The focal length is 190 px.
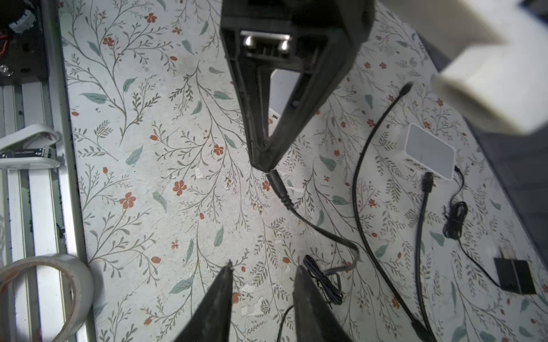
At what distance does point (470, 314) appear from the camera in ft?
1.003

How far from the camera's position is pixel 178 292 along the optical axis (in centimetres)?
23.5

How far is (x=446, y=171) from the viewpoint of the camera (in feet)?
1.125

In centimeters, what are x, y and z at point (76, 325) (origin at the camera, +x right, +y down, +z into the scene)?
(-19.2, 15.3, 19.6)

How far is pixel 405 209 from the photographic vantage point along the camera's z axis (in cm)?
33.1

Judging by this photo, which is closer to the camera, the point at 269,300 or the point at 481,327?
the point at 269,300

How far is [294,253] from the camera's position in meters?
0.275

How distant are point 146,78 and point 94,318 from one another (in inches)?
11.69

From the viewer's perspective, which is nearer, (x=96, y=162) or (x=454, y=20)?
(x=454, y=20)

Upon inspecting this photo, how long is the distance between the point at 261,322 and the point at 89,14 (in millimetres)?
500

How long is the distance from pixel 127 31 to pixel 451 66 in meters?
0.413

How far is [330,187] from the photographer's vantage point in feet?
1.027

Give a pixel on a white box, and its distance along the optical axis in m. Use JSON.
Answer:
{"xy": [429, 154], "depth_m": 0.346}

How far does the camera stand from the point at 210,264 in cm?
25.0

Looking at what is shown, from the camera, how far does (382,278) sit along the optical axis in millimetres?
292

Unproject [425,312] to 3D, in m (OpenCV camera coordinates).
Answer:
(0.241, 0.204, 0.287)

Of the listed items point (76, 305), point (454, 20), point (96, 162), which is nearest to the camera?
point (454, 20)

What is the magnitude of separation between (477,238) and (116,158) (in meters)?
0.605
